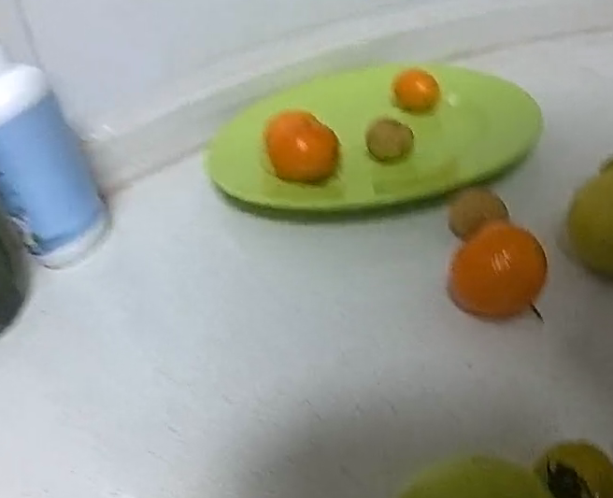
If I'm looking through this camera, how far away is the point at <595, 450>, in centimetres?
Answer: The camera is 14.7 cm from the point at <595, 450>.
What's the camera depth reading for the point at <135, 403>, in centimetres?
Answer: Estimated at 24.4 cm.
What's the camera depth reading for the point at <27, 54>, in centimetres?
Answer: Approximately 37.1 cm.
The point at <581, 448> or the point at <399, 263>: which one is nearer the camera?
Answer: Pretty sure it's the point at <581, 448>.
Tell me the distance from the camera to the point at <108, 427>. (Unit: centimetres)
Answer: The point at <108, 427> sits about 23.7 cm away.
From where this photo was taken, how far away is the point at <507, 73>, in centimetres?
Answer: That's 47.6 cm.
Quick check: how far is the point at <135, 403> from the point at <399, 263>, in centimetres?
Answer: Roughly 14.1 cm in a straight line.
